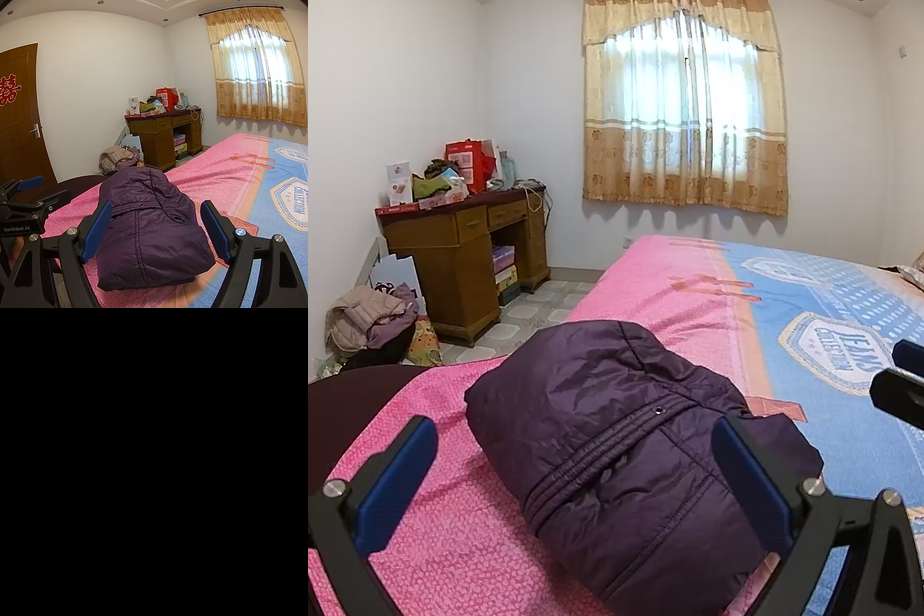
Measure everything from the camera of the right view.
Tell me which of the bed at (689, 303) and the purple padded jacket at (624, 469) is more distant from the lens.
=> The bed.
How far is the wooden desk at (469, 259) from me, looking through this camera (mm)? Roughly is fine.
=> 1570 millimeters.
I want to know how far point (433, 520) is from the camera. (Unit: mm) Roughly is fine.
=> 238 millimeters.
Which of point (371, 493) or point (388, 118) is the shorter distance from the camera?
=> Point (371, 493).
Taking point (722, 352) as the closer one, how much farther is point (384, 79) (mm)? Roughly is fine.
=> 606 millimeters.
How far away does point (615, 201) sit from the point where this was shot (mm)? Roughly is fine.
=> 2245 millimeters.
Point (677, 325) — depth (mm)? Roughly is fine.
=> 691 millimeters.
